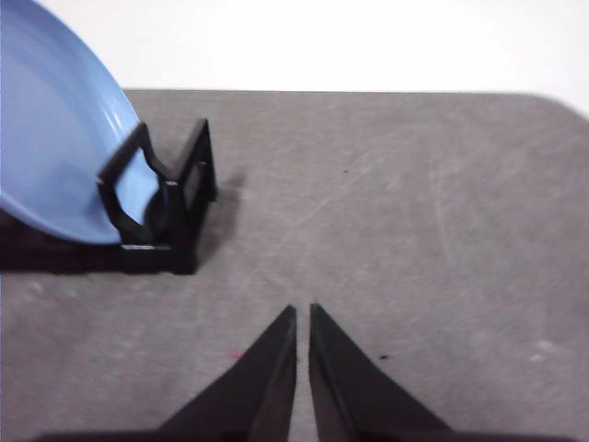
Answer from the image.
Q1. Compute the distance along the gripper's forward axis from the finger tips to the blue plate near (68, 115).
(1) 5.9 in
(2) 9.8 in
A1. 2

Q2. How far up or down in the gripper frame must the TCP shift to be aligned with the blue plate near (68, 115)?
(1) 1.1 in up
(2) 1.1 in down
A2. 1

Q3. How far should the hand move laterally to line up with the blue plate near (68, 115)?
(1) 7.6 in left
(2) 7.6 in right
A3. 1

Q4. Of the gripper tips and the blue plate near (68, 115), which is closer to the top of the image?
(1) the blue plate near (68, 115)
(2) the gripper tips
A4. 1

